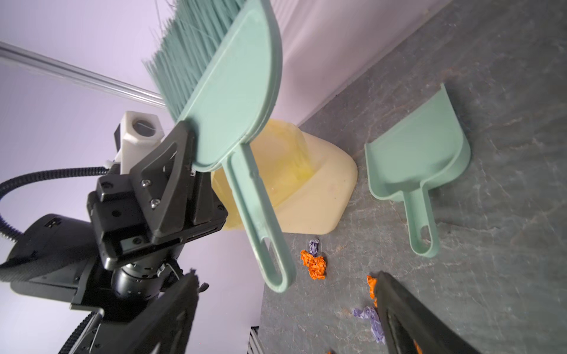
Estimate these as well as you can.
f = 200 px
1. Should an alarm that triggers when the dustpan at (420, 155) is left of the gripper in the camera view stay silent?
yes
2. To look directly at the dustpan, should a person sharing the camera's viewpoint turn right or left?
right
